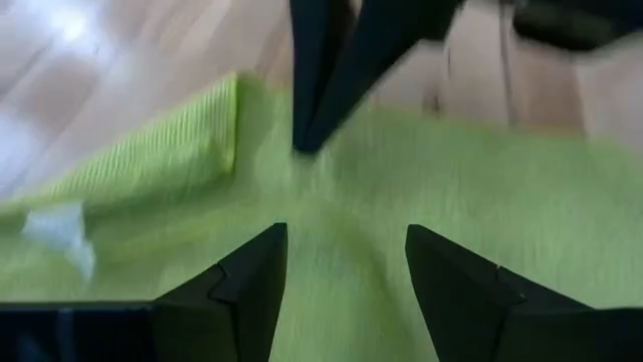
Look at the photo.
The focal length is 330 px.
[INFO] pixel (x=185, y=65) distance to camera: 18.6 centimetres.
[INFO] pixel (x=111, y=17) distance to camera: 20.6 centimetres.
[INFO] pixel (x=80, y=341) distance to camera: 3.4 centimetres.
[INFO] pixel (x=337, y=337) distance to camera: 12.1 centimetres.
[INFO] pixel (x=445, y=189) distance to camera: 15.2 centimetres.
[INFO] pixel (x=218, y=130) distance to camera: 16.1 centimetres.
